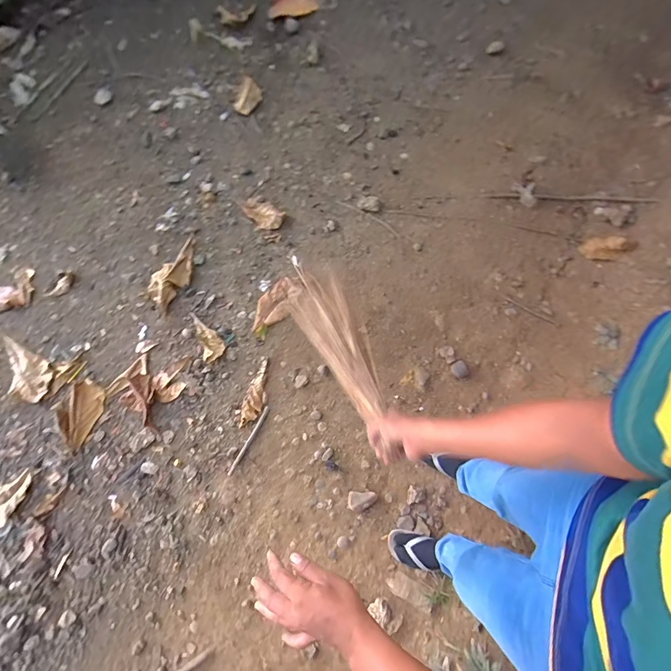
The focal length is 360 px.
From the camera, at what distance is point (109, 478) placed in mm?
1150

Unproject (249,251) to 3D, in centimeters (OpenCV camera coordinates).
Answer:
(-32.0, -31.1, 133.0)

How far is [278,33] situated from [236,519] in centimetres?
193.1

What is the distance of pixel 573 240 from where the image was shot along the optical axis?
1339 millimetres

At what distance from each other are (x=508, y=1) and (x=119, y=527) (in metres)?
2.422

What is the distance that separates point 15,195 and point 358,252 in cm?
137.7

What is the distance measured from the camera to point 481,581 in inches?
24.39

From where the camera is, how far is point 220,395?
1197 mm

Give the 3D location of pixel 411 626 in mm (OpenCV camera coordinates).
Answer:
(223, 858, 1054)

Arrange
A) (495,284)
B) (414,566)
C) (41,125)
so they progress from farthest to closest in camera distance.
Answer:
(41,125) > (495,284) > (414,566)

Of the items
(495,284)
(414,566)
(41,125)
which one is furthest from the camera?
(41,125)

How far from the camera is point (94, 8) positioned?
1.572m

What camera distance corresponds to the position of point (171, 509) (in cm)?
113.0

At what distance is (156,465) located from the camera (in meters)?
1.152

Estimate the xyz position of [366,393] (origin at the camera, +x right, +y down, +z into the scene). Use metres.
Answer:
(0.056, 0.106, 0.653)

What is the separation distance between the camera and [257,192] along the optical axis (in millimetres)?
1383

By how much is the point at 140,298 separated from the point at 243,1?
1.371 m

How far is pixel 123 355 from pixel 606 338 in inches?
64.24

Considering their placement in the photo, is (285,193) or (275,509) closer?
(275,509)

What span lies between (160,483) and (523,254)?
1.468m

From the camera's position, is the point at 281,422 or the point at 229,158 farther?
the point at 229,158

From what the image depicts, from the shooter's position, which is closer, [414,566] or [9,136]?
[414,566]

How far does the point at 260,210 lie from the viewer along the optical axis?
1357 millimetres
